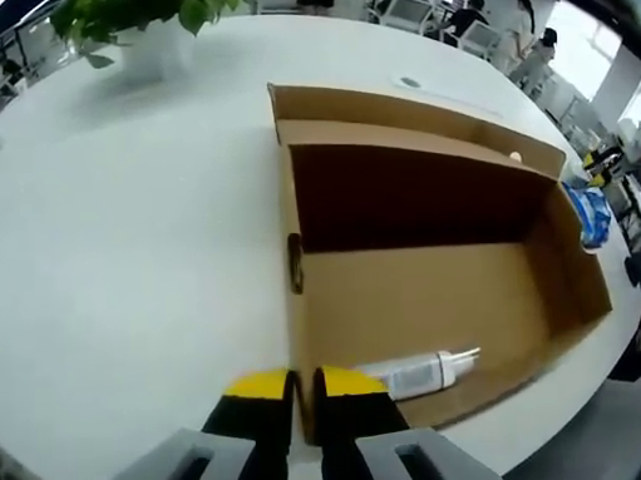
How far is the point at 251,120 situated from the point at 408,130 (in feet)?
0.633

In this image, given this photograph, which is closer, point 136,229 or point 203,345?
point 203,345

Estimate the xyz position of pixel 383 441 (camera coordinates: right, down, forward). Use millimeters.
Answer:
(18, 55, 56)

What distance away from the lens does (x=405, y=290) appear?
8.00 inches

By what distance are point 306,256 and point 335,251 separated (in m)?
0.024

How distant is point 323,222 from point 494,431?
0.242 metres

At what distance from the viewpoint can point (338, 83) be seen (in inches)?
15.02

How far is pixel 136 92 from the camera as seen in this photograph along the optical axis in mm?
335

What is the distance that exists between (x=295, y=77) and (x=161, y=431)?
48.2 centimetres

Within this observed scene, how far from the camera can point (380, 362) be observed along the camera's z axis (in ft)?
0.506

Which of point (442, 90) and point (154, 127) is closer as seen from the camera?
point (154, 127)

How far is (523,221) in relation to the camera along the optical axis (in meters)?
0.238

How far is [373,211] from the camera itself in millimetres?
195

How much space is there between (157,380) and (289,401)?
0.130m

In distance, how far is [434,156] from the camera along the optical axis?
16.2cm

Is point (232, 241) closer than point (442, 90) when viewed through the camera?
Yes

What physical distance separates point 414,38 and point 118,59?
38.38 inches

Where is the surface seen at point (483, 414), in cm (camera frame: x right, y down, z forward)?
(14.3, 14.5, 15.7)

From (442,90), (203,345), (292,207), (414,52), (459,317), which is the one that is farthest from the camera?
(414,52)

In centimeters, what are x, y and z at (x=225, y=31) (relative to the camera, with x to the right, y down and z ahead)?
(-25.1, -58.1, 52.9)

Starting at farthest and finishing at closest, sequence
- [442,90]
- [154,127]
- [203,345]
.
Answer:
[442,90] → [154,127] → [203,345]

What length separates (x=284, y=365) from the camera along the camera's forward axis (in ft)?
0.548

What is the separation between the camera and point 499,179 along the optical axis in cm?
18.8
